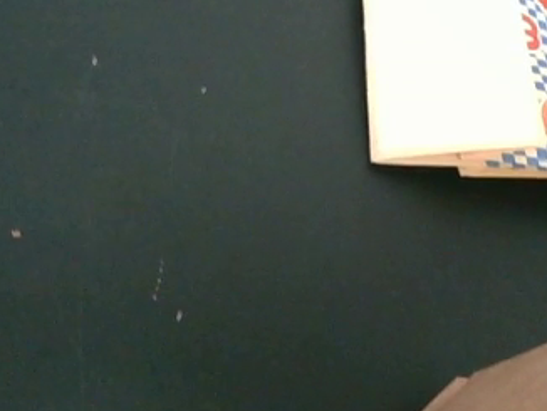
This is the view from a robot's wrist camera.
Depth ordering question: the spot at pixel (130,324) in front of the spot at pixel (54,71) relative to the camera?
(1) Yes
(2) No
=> 1
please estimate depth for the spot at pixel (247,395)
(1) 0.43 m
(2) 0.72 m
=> 1
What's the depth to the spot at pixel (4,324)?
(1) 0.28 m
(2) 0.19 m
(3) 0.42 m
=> 3
